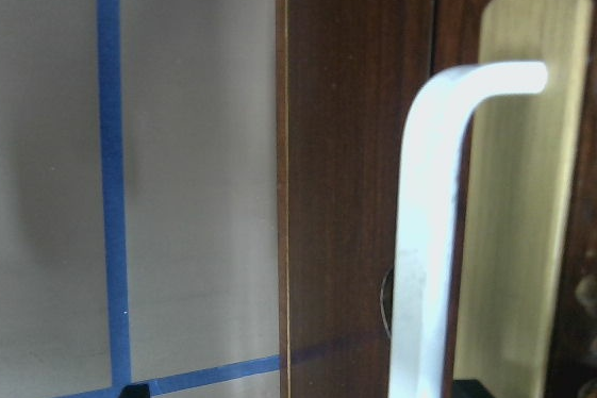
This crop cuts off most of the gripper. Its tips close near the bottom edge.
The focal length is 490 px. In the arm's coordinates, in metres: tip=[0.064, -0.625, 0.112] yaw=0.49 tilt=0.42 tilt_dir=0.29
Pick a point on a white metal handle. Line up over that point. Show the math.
White metal handle: at (427, 279)
Going straight down, the gripper lands at: (194, 284)
Error right in the image ~ 0.015 m
Error up in the image ~ 0.047 m
Image right, in the arm's axes = (cos(yaw), sin(yaw)) = (cos(0.49), sin(0.49)) = (0.882, 0.471)
Image up, in the arm's axes = (-sin(yaw), cos(yaw)) = (-0.471, 0.882)
Move = error right * image right + error up * image up = 0.015 * (0.882, 0.471) + 0.047 * (-0.471, 0.882) = (-0.009, 0.049) m
Target = tip + move = (0.064, -0.625) + (-0.009, 0.049) = (0.055, -0.576) m
Distance to move = sqrt((-0.009)**2 + 0.049**2) = 0.050 m
Lined up before the move (within 0.02 m)? 0.050 >= 0.02, so no
